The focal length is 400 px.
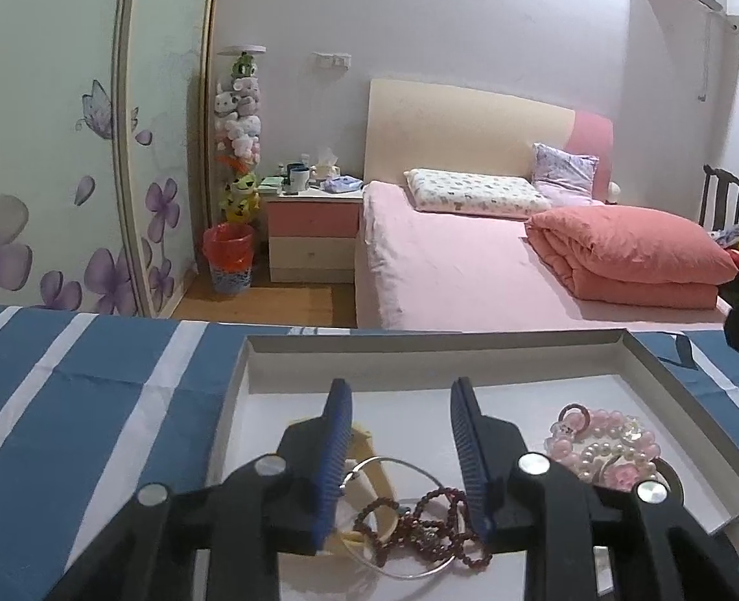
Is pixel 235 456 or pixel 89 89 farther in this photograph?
pixel 89 89

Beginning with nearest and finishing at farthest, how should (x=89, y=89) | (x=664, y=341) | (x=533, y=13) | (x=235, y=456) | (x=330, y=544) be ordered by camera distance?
(x=330, y=544) < (x=235, y=456) < (x=664, y=341) < (x=89, y=89) < (x=533, y=13)

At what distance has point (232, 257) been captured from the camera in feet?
5.847

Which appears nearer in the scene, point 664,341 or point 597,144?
point 664,341

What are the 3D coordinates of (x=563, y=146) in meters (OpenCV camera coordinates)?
(1.091, -0.884, 1.958)

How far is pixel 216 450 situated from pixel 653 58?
294.7 cm

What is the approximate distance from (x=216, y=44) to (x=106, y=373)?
6.858 ft

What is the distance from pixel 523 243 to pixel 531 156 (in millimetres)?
830

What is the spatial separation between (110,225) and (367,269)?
3.122 ft

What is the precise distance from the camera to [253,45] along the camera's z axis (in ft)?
5.601

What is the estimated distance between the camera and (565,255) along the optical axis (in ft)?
4.070

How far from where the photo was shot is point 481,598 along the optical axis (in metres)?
0.146

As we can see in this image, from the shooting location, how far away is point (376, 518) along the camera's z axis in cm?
16.9

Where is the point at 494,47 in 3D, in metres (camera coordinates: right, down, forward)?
(0.650, -1.375, 1.762)

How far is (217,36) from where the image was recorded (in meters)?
1.663

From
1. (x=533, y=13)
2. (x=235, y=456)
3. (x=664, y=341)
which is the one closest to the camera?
(x=235, y=456)

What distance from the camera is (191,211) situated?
1.893 meters

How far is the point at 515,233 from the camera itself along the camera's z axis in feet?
5.107

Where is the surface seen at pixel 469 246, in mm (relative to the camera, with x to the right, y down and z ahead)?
(356, -193, 1384)

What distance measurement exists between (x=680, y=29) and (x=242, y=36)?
2.823 m

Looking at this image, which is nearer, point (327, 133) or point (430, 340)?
point (430, 340)

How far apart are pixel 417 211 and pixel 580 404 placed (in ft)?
4.883

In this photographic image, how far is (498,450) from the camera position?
8.2 cm
